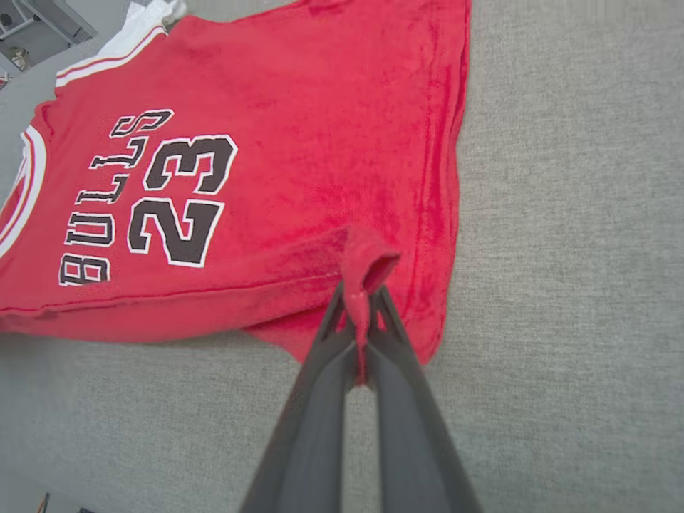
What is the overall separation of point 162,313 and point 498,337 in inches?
7.16

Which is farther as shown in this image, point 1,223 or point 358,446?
point 1,223

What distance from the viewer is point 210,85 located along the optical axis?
27.0cm

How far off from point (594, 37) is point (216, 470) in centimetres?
31.0

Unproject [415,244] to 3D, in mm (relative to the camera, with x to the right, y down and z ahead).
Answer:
(36, -6, 171)

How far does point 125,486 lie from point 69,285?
146mm

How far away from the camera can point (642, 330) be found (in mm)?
133

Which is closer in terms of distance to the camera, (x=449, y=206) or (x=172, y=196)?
(x=449, y=206)

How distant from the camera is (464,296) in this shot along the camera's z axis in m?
0.161

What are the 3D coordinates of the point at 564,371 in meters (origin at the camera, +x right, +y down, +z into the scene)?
(0.091, 0.047, 0.140)

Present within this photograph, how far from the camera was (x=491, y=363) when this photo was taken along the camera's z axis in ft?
0.494

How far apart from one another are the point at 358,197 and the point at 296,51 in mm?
135

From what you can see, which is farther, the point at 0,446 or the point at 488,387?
the point at 0,446

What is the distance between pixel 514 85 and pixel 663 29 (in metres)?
0.079

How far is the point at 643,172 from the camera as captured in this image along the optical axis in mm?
148

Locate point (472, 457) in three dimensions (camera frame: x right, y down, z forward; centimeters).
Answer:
(5.5, 8.5, 14.5)

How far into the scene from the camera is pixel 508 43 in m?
0.194

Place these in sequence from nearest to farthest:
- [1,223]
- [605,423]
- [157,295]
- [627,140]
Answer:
1. [605,423]
2. [627,140]
3. [157,295]
4. [1,223]

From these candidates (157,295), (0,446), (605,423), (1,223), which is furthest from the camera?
(1,223)

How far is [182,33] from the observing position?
292 millimetres

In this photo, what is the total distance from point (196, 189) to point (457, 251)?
0.174 m

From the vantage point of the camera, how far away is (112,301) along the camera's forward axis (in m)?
0.212

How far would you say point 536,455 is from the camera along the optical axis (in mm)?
137
